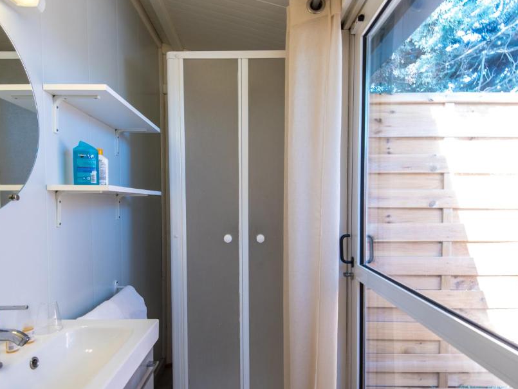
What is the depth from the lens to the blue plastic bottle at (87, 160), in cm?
114.5
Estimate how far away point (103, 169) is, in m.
1.222
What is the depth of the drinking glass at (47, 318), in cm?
98.9
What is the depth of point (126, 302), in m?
1.512
